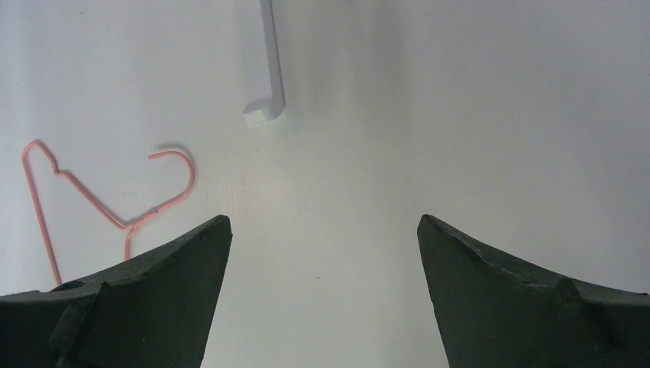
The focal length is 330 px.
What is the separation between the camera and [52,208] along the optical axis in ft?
1.303

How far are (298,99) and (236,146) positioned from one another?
0.248 ft

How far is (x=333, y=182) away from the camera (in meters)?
0.278

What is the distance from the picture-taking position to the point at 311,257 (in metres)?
0.275

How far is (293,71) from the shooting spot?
12.10 inches

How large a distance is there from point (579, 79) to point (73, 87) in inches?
21.24

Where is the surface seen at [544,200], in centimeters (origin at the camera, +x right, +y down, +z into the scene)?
(14.8, 1.1, 22.4)

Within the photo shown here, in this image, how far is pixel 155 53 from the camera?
374mm

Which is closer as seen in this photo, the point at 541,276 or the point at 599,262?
the point at 541,276

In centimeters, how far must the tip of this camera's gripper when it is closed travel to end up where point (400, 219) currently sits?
12.1

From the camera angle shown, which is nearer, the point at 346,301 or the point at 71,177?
the point at 346,301

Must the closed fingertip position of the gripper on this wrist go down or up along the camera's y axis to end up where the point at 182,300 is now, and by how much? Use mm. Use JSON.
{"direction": "down", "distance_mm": 18}

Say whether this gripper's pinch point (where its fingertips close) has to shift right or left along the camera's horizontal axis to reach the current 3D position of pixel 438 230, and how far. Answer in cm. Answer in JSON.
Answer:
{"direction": "right", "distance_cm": 4.3}

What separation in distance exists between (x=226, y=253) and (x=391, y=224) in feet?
0.487

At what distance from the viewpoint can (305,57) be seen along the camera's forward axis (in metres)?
0.306

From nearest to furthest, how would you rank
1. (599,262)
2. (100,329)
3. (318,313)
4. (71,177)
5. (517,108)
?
(100,329) < (599,262) < (517,108) < (318,313) < (71,177)

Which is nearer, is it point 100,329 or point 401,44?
point 100,329

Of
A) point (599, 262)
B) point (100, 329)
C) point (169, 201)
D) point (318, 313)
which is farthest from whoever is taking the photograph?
point (169, 201)

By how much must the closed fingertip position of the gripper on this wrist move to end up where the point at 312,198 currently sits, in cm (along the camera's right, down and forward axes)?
(-1.2, -0.5, 13.3)

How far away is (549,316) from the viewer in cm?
6.2

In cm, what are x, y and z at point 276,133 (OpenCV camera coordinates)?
(-4.7, -4.7, 30.4)

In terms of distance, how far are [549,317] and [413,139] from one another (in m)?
0.209

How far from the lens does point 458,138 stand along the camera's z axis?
249 mm

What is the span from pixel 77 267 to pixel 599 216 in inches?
19.26

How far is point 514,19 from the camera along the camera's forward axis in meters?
0.248

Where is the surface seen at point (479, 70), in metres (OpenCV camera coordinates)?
(0.116, -0.087, 0.251)
